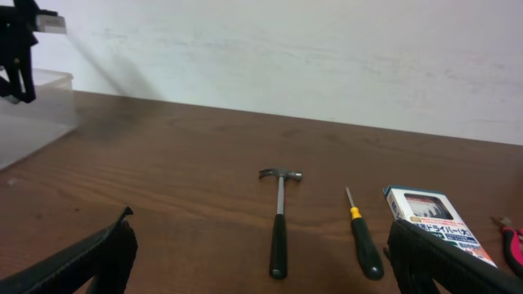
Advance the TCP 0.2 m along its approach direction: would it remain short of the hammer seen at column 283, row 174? yep
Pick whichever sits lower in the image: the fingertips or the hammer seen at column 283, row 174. the fingertips
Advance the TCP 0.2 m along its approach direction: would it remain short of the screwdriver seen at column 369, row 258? nope
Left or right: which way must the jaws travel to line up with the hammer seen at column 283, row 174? right
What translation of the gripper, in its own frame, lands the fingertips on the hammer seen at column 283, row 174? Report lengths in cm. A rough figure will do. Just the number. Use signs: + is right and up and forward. 4, -14, 28
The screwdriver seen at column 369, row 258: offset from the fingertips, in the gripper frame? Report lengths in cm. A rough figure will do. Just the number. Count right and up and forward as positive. 12, -15, 13
